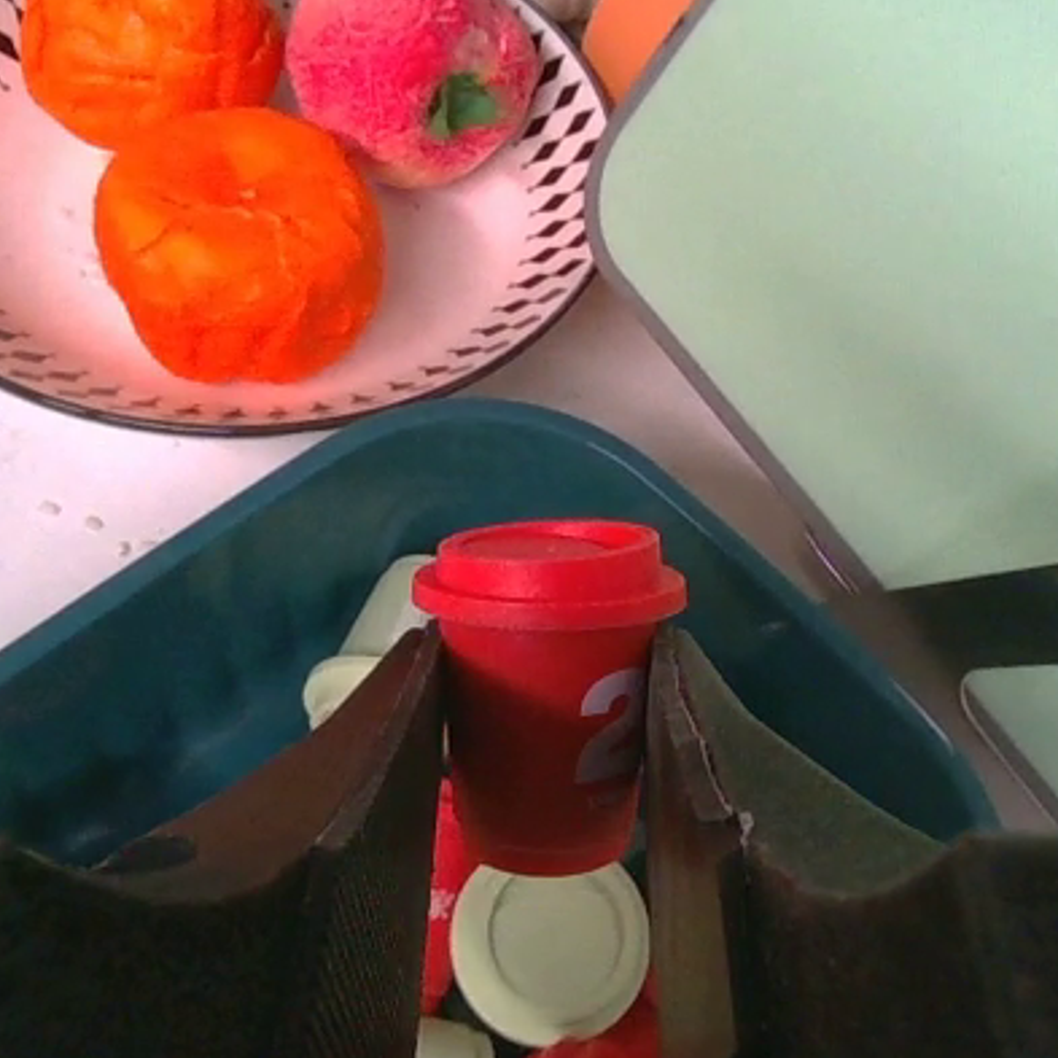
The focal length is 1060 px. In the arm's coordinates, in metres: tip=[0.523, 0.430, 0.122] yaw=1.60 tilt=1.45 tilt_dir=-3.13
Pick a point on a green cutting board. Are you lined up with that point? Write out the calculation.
Green cutting board: at (1002, 197)
Spot straight below the gripper: (506, 662)
Offset right in the picture ≈ 0.091 m
Offset up in the picture ≈ 0.097 m
Picture right, in the arm's axes = (cos(yaw), sin(yaw)) = (cos(1.60), sin(1.60)) = (-0.029, 1.000)
Picture up, in the arm's axes = (-sin(yaw), cos(yaw)) = (-1.000, -0.029)
Move = offset right × picture right + offset up × picture up = 0.091 × (-0.029, 1.000) + 0.097 × (-1.000, -0.029) = (-0.100, 0.088) m
New position = tip + move = (0.523, 0.430) + (-0.100, 0.088) = (0.423, 0.518) m
Distance to move = √((-0.100)² + 0.088²) = 0.133 m
Lined up (within 0.02 m)? 0.133 ≥ 0.02, so no
